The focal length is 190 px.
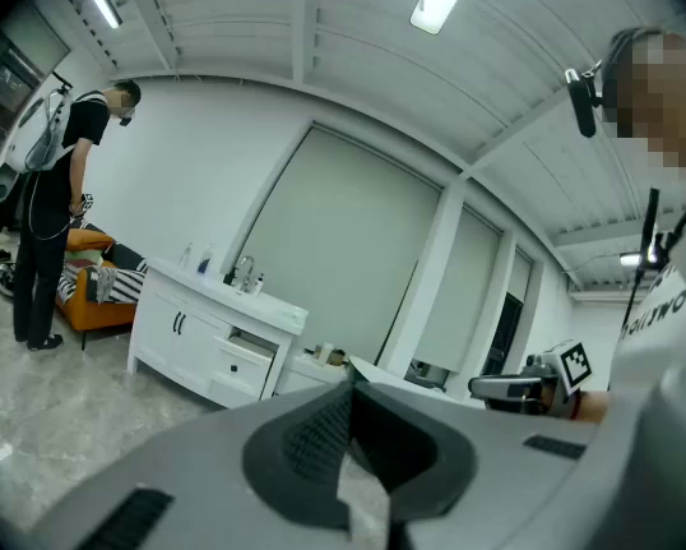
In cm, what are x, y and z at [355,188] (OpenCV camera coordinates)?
(11.0, -84.7, 179.9)

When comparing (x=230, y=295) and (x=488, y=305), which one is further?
(x=488, y=305)

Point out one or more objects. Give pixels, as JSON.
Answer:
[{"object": "open drawer", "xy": [250, 349]}]

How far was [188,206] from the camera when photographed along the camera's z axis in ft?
4.568

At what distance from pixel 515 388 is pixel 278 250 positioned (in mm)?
1726

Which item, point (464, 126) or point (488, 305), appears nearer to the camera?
point (464, 126)

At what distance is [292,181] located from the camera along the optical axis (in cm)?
171.8

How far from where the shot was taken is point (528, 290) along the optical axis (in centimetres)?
208.4

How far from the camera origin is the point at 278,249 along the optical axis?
1.663m

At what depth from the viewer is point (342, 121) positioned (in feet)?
5.456

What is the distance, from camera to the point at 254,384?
2.592ft

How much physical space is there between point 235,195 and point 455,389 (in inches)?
116.64

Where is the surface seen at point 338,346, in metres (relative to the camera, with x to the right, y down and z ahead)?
(-0.046, 0.656, 1.697)

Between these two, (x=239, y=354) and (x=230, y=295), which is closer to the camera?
(x=239, y=354)

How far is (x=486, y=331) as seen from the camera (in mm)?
1761

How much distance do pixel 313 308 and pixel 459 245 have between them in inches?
67.15

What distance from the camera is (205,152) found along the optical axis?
144.5 cm

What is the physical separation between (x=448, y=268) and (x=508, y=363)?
168.8cm
